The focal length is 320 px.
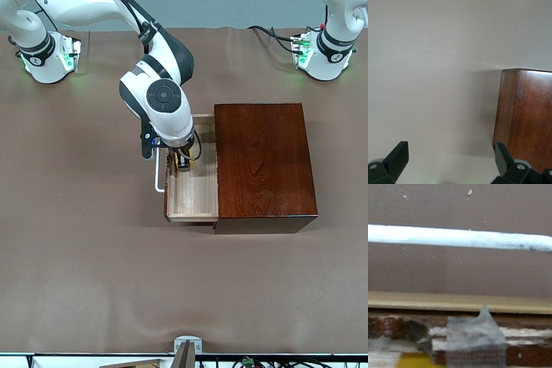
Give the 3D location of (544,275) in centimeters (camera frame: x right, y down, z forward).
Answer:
(7.7, 0.0, 28.3)

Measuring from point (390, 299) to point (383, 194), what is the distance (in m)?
0.163

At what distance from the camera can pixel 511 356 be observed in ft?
0.334

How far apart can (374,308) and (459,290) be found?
6.35 inches

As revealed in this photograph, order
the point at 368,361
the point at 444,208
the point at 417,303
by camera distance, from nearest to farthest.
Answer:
the point at 417,303, the point at 368,361, the point at 444,208

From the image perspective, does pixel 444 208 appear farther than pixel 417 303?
Yes

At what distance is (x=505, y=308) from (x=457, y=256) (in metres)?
0.157

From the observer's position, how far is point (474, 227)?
276 millimetres

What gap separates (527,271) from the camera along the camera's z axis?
0.927 feet

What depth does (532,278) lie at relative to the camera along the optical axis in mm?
284

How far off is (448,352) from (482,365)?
0.038ft

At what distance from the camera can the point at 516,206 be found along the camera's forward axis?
27.4cm

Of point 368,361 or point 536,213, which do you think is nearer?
point 368,361

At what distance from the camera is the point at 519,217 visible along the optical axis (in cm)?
27.5

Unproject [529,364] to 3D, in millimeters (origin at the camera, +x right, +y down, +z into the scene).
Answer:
(23, 30, 103)

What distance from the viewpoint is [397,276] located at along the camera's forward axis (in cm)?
28.3

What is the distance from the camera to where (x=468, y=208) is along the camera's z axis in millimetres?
274

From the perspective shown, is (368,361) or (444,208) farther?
(444,208)

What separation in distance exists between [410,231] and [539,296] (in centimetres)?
18.1

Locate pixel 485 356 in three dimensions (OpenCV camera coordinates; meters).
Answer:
(0.008, 0.027, 0.101)

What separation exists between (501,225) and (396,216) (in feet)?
0.292

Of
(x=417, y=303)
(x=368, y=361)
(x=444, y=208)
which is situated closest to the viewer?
(x=417, y=303)

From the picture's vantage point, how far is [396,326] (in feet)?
0.374
